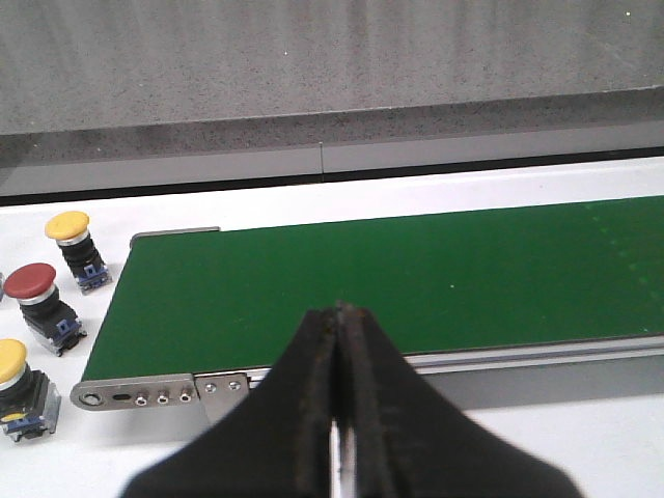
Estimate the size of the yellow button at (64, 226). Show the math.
Real size ≈ 3.5 cm
Edge pixels: (46, 226), (86, 226)
Size in pixels = 86 - 46 = 40 px
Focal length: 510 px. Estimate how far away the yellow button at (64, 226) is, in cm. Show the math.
Depth = focal length * real size / size in pixels = 510 * 3.5 / 40 = 44.6 cm
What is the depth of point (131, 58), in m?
0.73
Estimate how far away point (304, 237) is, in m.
0.44
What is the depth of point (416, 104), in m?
0.57
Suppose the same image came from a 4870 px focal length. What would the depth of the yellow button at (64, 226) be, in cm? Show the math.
Depth = focal length * real size / size in pixels = 4870 * 3.5 / 40 = 426.1 cm
